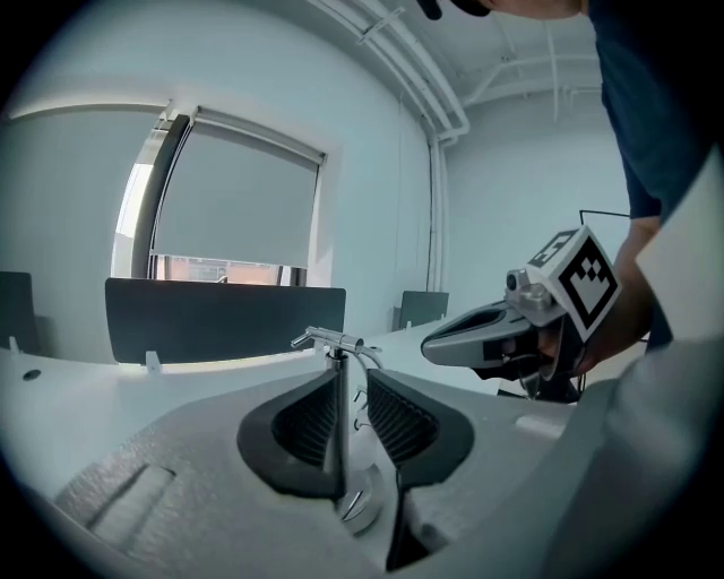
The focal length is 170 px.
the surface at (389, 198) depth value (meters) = 1.036
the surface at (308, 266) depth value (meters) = 0.892
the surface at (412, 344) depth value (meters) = 0.816
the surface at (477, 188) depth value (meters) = 1.377
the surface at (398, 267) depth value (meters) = 1.144
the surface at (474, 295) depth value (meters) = 1.425
